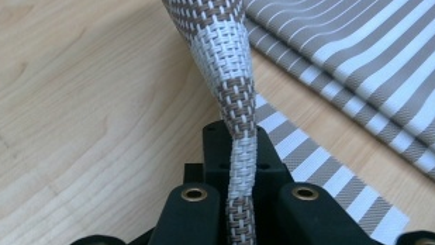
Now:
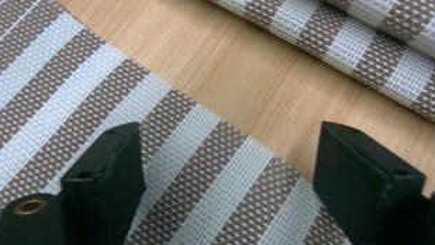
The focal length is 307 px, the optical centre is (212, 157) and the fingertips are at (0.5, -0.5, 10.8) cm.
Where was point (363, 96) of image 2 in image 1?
[381, 147]
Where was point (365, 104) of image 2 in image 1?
[381, 151]
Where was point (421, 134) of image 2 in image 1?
[405, 169]
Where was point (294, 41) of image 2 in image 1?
[352, 117]
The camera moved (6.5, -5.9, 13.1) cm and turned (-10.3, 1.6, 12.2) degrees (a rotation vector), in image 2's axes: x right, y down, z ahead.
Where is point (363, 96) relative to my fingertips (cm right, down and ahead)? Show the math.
In image 1: (381, 147)
Lens distortion: small
Corrected for the turn = (381, 147) rotated by (10.3, -1.6, -12.2) degrees = (363, 56)
Parallax in y = 56 - 96 = -40 px
Pixels from centre = 56 - 157 = -101 px
Depth = (focal length * move down - pixels from centre * move ahead) / parallax = (307 * (-5.9) - (-101) * 13.1) / (-40) = (-1811.3 - (-1323.1)) / (-40) = -488.2 / (-40) = 12.2 cm
Right of the camera = (x - centre x) * depth / focal length = (363 - 212) * 12.2 / 307 = 6.0 cm
Down from the camera = (y - centre y) * depth / focal length = (96 - 157) * 12.2 / 307 = -2.4 cm
Offset = (right, down, depth) - fingertips = (6.0, -2.4, 12.2) - (0.5, -0.5, 10.8) = (5.5, -1.9, 1.4) cm
Would the fingertips close on that exact spot? no
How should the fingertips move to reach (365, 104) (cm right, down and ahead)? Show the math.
In image 1: (381, 151)
Lens distortion: small
Corrected for the turn = (381, 151) rotated by (10.3, -1.6, -12.2) degrees = (364, 60)
Parallax in y = 60 - 104 = -44 px
Pixels from centre = 60 - 157 = -97 px
Depth = (focal length * move down - pixels from centre * move ahead) / parallax = (307 * (-5.9) - (-97) * 13.1) / (-44) = (-1811.3 - (-1270.7)) / (-44) = -540.6 / (-44) = 12.3 cm
Right of the camera = (x - centre x) * depth / focal length = (365 - 212) * 12.3 / 307 = 6.1 cm
Down from the camera = (y - centre y) * depth / focal length = (104 - 157) * 12.3 / 307 = -2.1 cm
Offset = (right, down, depth) - fingertips = (6.1, -2.1, 12.3) - (0.5, -0.5, 10.8) = (5.6, -1.6, 1.5) cm
Would the fingertips close on that exact spot? no
